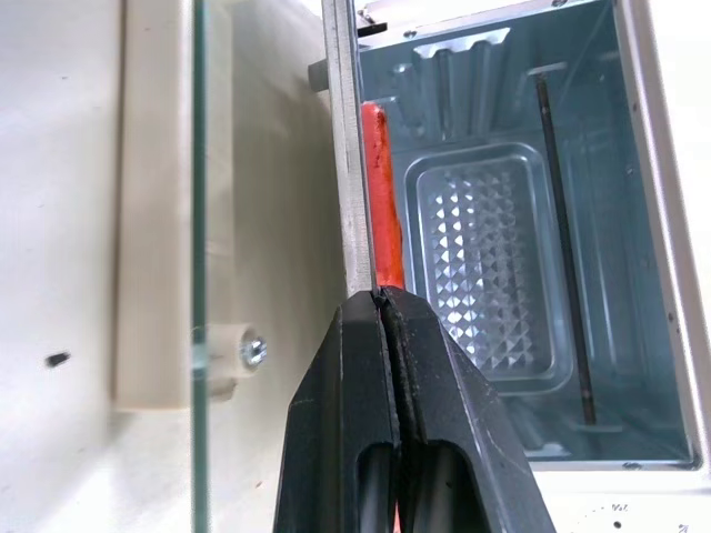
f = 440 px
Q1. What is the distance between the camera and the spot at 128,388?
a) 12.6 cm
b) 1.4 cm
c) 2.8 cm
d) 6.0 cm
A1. a

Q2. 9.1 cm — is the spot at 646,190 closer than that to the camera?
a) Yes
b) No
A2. b

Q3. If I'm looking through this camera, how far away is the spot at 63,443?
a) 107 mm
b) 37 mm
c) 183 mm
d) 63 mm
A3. a

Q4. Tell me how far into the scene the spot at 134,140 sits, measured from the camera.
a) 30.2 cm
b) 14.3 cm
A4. b

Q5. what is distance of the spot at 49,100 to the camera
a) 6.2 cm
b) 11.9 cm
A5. b

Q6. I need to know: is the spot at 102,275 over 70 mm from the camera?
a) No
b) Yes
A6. b

